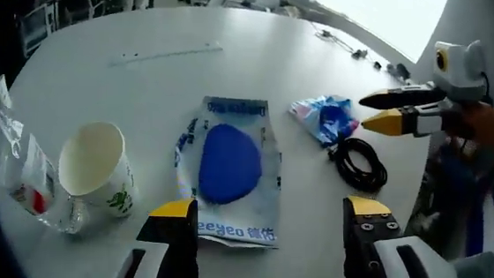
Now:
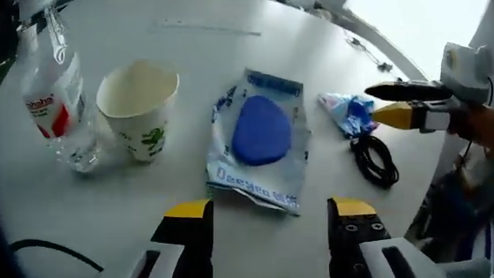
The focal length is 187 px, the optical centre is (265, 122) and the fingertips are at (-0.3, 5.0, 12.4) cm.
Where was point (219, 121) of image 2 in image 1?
[182, 163]
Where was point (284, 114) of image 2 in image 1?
[251, 139]
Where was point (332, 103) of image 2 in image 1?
[304, 112]
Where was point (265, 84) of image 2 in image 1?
[227, 109]
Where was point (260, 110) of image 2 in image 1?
[224, 141]
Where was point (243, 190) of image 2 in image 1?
[214, 236]
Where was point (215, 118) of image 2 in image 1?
[178, 161]
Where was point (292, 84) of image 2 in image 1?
[255, 103]
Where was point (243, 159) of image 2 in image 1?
[211, 199]
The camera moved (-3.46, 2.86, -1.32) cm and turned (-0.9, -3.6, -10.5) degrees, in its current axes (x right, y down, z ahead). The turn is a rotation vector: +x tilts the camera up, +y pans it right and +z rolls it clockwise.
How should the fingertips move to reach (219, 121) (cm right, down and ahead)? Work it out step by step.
Match in image 1: (182, 163)
Lens distortion: too large to triangulate
Depth by eye ≈ 22.1 cm
Right of the camera = (x - centre x) × depth / focal length = (219 - 265) × 22.1 / 187 = -5.4 cm
Down from the camera = (y - centre y) × depth / focal length = (121 - 122) × 22.1 / 187 = -0.1 cm
Offset = (right, down, depth) - fingertips = (-5.4, -0.1, 22.1) - (-0.3, 5.0, 12.4) = (-5.1, -5.1, 9.7) cm
If I closed now, would that point be between the fingertips? no
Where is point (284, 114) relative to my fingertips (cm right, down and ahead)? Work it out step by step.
Match in image 1: (251, 139)
Lens distortion: small
With the camera's turn undone = (251, 139) rotated by (0.9, 3.6, 10.5) degrees = (260, 134)
Disparity in x = 260 - 284 = -24 px
Pixels from centre = 260 - 265 = -5 px
Depth = (focal length × move right - pixels from centre × move ahead) / disparity = (187 × (-3.46) - (-5) × (-1.32)) / (-24) = (-647.02 - 6.6) / (-24) = -653.62 / (-24) = 27.2 cm
Right of the camera = (x - centre x) × depth / focal length = (284 - 265) × 27.2 / 187 = 2.8 cm
Down from the camera = (y - centre y) × depth / focal length = (114 - 122) × 27.2 / 187 = -1.2 cm
Offset = (right, down, depth) - fingertips = (2.8, -1.2, 27.2) - (-0.3, 5.0, 12.4) = (3.1, -6.2, 14.8) cm
If I closed now, would that point be between the fingertips? no
